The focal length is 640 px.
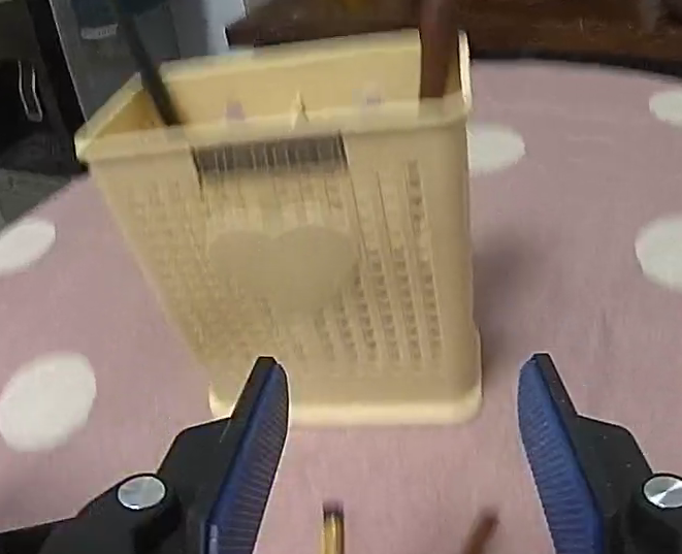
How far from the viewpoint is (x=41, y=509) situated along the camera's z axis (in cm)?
27.8

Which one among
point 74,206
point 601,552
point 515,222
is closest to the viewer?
point 601,552

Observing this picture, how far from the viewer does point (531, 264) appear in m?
0.354

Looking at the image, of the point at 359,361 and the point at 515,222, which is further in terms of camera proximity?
the point at 515,222

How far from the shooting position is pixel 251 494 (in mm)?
96

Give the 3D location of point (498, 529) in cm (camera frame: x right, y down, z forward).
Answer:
(6.1, 10.3, 23.5)

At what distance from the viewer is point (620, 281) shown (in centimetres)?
32.8

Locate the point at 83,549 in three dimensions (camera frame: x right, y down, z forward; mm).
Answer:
(-33, 35, 70)

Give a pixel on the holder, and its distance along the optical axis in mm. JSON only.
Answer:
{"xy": [309, 216], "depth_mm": 217}

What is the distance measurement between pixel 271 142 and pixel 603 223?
0.253 metres

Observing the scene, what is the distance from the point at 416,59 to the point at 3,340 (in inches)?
12.86

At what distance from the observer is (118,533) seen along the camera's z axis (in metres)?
0.073

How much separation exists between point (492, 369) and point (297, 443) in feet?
0.327

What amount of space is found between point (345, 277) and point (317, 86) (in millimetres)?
83

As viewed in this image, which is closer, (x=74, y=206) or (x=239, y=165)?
(x=239, y=165)

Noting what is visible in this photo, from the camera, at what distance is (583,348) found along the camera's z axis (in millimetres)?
298

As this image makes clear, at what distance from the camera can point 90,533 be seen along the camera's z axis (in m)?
0.073

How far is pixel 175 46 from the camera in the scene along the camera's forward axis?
1022 millimetres
